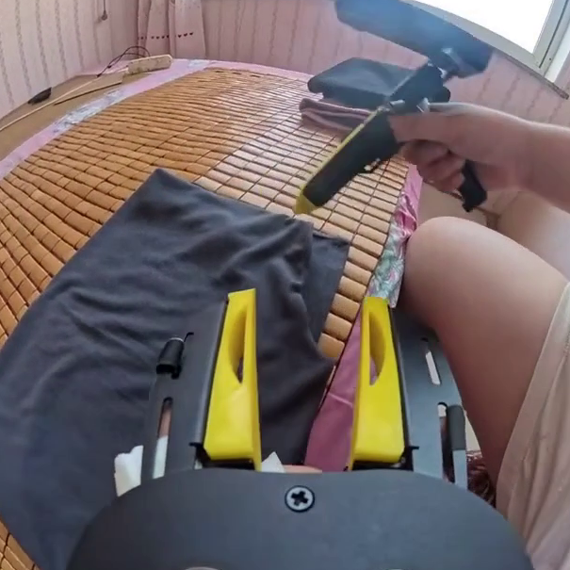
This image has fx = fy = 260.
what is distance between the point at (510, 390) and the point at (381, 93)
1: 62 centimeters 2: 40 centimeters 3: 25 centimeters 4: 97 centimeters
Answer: 1
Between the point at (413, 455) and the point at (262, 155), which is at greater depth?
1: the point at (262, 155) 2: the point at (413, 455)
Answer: 1
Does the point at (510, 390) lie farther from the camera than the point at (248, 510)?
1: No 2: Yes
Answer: 2
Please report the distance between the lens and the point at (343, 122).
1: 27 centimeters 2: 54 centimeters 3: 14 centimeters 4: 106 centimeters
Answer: 2
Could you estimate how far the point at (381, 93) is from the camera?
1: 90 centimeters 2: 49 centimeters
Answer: 2
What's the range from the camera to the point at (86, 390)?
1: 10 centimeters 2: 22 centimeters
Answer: 2
